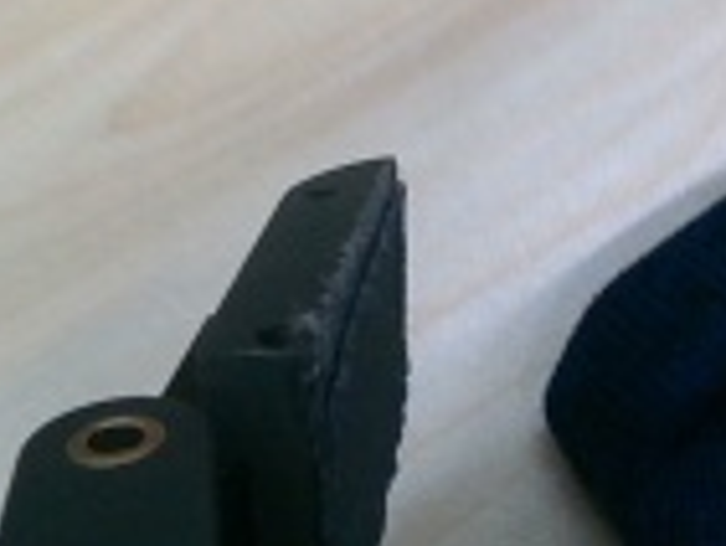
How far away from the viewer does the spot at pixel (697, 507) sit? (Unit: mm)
120 mm
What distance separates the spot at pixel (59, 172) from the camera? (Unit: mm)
168 mm
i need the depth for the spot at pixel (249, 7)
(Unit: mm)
178 mm
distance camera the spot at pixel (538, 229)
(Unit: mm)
159 mm
